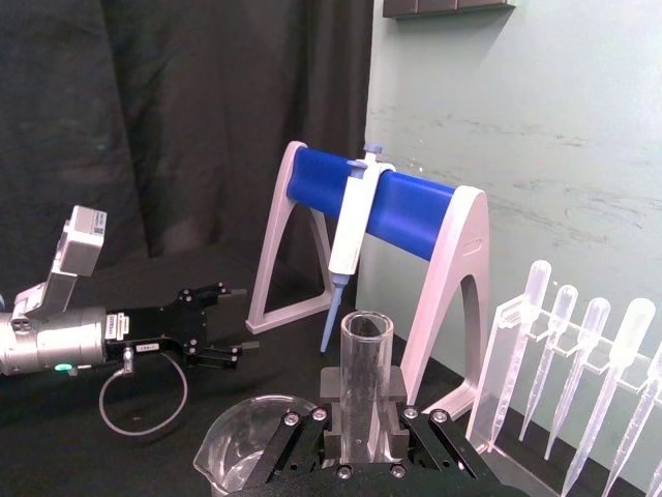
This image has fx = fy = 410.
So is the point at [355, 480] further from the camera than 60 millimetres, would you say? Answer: yes
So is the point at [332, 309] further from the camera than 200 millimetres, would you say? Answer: yes
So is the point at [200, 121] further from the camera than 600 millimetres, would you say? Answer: yes
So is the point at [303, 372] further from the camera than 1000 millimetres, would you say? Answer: no
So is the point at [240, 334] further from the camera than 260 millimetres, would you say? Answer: yes
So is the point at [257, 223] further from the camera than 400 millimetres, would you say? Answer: yes
